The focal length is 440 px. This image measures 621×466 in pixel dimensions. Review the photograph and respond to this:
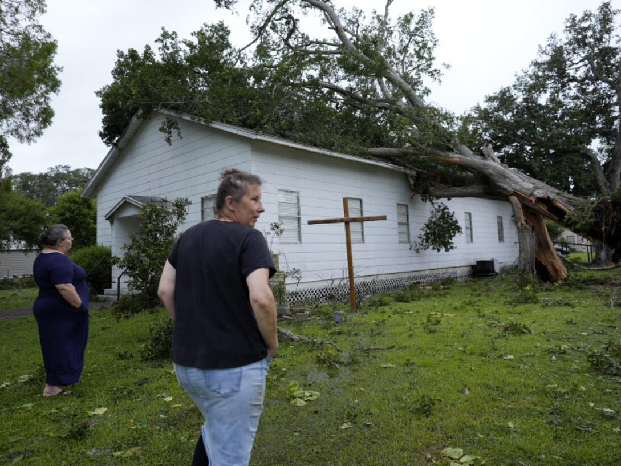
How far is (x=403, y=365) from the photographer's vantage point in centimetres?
565

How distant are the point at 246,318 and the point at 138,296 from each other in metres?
6.30

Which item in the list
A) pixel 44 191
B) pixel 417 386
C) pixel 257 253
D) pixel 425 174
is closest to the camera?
pixel 257 253

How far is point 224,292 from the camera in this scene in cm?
219

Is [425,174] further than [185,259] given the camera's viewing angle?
Yes

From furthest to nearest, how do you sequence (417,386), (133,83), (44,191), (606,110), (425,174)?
(44,191), (606,110), (425,174), (133,83), (417,386)

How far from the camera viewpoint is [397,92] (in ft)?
56.1

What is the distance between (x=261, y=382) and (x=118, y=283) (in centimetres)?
1210

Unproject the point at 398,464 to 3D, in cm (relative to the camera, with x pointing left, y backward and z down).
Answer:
(-63, -316, 166)

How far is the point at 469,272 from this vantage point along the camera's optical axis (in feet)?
65.4

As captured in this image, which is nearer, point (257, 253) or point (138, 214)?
point (257, 253)

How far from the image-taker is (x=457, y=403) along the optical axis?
4207mm

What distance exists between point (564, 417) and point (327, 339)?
4.04 meters

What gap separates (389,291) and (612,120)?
664 inches

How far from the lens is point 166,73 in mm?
13469

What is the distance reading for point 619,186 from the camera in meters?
11.6

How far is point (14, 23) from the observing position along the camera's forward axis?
34.8ft

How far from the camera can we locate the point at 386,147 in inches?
649

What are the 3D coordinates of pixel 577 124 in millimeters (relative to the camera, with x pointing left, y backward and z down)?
(-12800, -21308, -5219)

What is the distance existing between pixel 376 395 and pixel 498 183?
12.3 m

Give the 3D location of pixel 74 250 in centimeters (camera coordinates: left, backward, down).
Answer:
(1367, -2501, 103)

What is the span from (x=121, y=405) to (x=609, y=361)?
5356mm

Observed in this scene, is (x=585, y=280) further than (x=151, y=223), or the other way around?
(x=585, y=280)
